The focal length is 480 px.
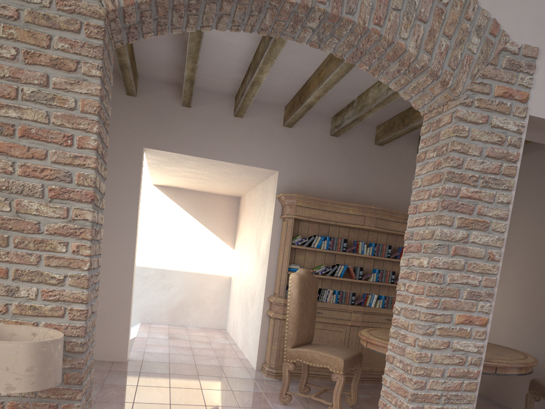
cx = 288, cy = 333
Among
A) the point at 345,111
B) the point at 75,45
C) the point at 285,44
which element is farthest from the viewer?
the point at 345,111

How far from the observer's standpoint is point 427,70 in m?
2.53

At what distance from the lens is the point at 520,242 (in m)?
5.34

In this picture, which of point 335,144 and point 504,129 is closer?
point 504,129

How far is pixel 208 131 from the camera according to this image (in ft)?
16.5

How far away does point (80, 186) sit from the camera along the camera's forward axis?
7.20 ft

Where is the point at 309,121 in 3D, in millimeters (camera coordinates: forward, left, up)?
(5248, -225, 2309)

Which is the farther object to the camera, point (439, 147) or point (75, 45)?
point (439, 147)

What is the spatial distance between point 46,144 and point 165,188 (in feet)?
19.3

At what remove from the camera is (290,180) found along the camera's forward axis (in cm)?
531

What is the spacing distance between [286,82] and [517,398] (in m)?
3.97

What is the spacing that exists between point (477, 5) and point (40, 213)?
2409 mm

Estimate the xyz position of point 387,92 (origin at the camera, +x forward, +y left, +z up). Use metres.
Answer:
(3.94, -0.80, 1.96)

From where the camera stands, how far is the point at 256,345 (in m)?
5.67

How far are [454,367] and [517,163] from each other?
47.4 inches

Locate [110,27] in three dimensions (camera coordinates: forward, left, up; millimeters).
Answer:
(2241, 829, 1419)

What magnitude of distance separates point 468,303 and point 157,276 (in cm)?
614

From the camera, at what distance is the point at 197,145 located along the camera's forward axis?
502cm

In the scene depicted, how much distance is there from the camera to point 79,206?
2.21 meters

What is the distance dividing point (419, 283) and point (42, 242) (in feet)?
6.52

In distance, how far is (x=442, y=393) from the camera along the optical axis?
2842 millimetres

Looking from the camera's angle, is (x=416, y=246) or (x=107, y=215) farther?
(x=107, y=215)

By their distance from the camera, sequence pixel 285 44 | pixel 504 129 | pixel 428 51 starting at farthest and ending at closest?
pixel 285 44, pixel 504 129, pixel 428 51
